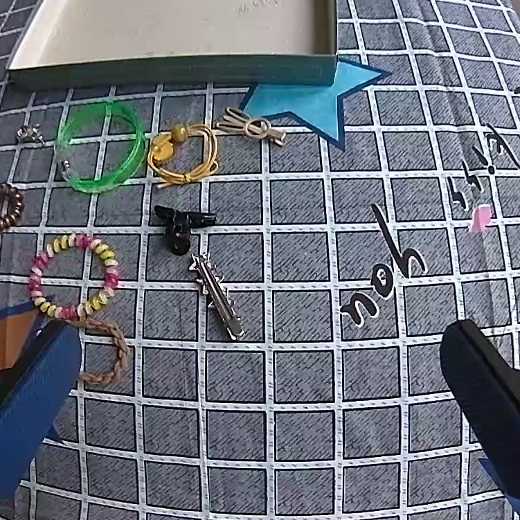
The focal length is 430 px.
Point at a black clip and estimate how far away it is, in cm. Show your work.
Location: (179, 222)
Endpoints: (178, 254), (185, 212)
Size in pixels = sqrt((185 - 178)^2 + (254 - 212)^2) = 43 px
Physical size: about 2.9 cm
Depth = focal length * physical size / size in pixels = 430 * 2.9 / 43 = 29.0 cm
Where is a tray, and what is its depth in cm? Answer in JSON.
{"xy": [226, 1], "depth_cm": 37.4}
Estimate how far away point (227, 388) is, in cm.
25.1
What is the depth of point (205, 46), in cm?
35.3
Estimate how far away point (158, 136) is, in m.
0.320
